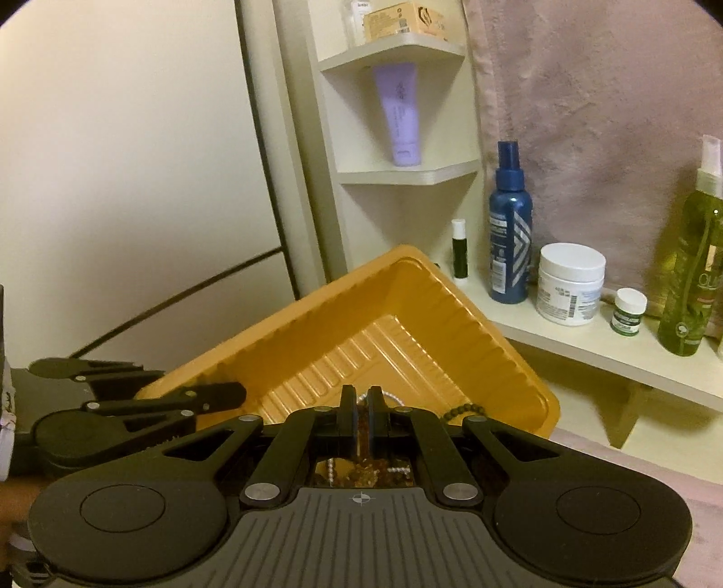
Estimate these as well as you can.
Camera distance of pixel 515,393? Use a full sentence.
The distance between the lens and pixel 515,393 is 274 millimetres.
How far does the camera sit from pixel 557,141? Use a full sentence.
In camera coordinates, pixel 557,141 has a depth of 239 millimetres.
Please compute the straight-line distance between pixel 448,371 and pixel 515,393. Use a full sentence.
A string stretched from pixel 448,371 to pixel 515,393 would measure 69 millimetres.
